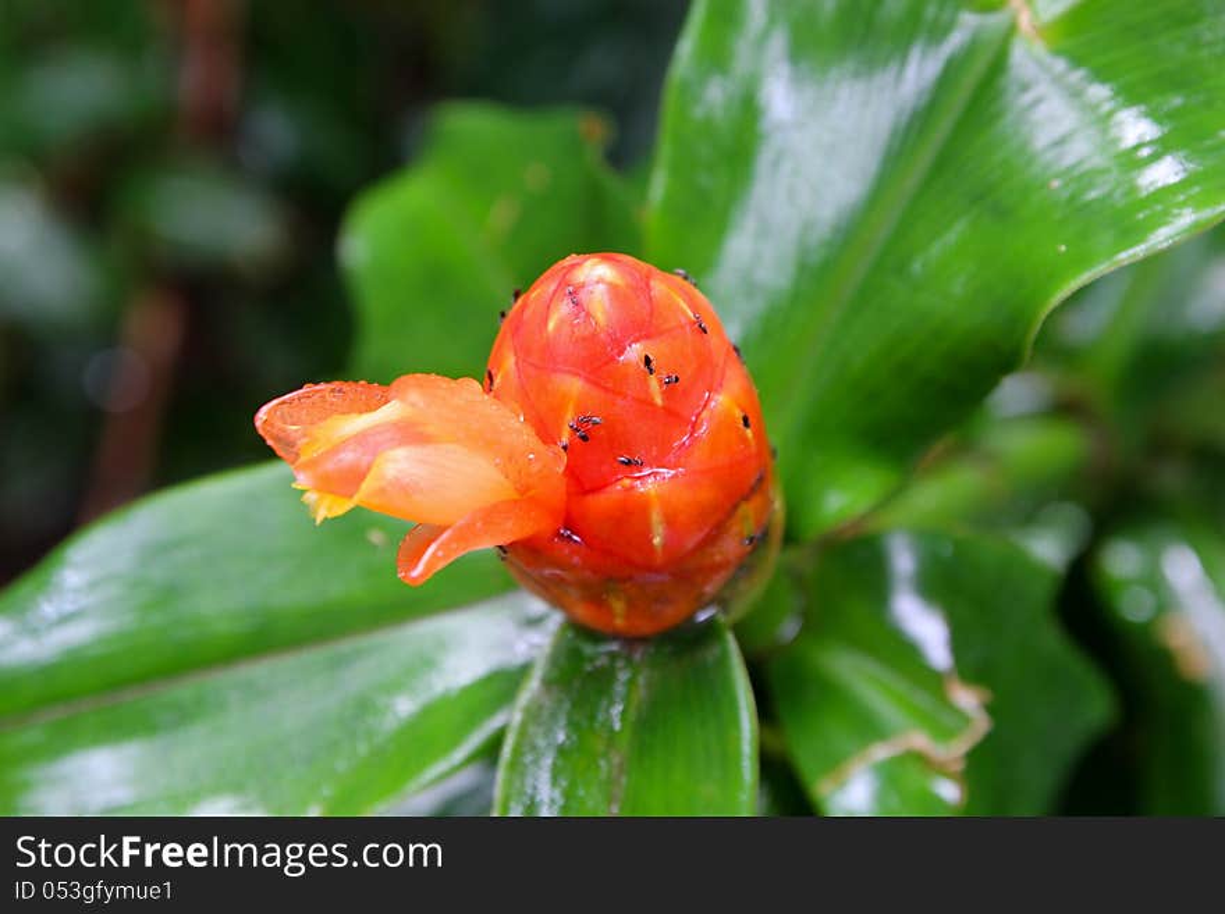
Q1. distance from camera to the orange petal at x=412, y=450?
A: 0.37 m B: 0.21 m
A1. B

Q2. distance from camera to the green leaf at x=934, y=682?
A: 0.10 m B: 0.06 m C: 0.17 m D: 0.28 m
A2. D

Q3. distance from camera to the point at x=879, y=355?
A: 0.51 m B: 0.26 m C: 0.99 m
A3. B

